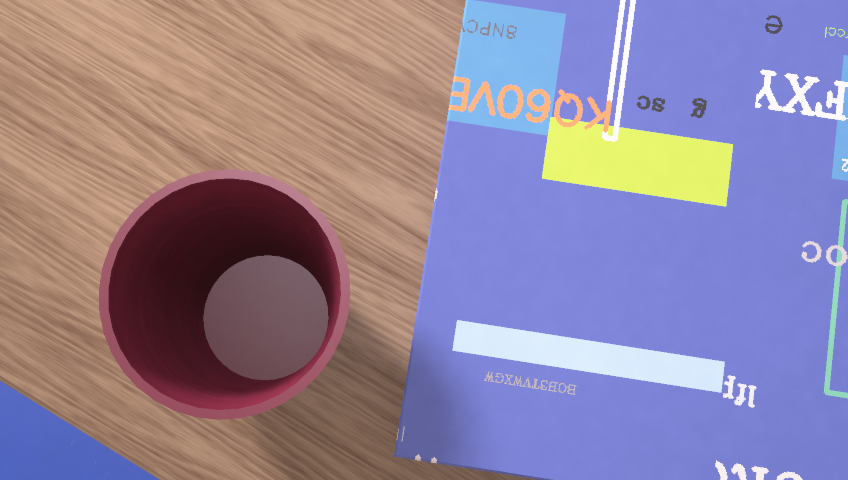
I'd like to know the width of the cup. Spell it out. seventy-nine millimetres
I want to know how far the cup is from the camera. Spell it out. four hundred thirty-two millimetres
